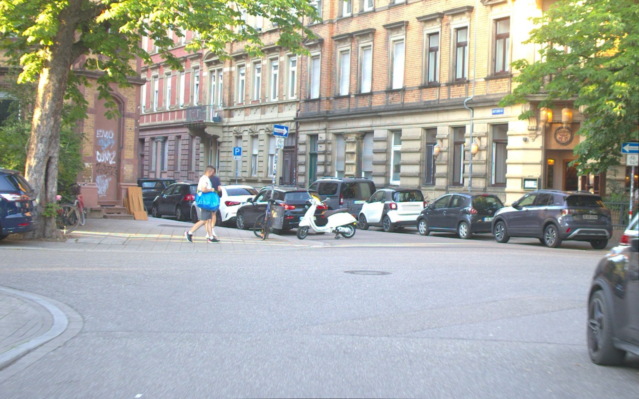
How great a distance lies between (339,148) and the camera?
170ft

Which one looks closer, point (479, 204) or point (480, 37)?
point (479, 204)

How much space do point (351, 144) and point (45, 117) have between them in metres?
23.4

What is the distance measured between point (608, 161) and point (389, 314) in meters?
22.3

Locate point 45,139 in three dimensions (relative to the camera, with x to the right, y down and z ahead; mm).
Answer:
(-6121, -1250, 25638)

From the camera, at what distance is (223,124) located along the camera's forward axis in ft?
208

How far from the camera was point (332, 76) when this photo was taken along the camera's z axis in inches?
2063

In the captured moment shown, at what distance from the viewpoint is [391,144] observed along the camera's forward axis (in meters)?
47.5

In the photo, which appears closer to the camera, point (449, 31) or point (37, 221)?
point (37, 221)

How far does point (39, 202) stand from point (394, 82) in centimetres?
2562

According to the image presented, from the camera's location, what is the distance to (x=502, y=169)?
40.3 meters

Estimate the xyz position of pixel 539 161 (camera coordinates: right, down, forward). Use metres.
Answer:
(7.44, -1.12, 38.11)

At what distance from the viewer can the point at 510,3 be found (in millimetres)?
39592

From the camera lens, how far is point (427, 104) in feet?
147

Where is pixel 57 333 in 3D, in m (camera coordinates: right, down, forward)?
(-2.52, 1.33, 11.05)

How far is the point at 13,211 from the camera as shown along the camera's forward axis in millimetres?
23413

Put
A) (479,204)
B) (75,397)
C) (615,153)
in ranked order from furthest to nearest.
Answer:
(479,204) → (615,153) → (75,397)

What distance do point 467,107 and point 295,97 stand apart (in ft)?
52.5

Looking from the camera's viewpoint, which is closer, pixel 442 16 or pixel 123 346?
pixel 123 346

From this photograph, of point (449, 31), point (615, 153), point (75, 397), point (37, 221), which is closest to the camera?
point (75, 397)

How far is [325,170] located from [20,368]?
146ft

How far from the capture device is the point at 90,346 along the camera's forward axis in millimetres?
10259

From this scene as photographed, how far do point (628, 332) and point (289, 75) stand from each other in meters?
48.5
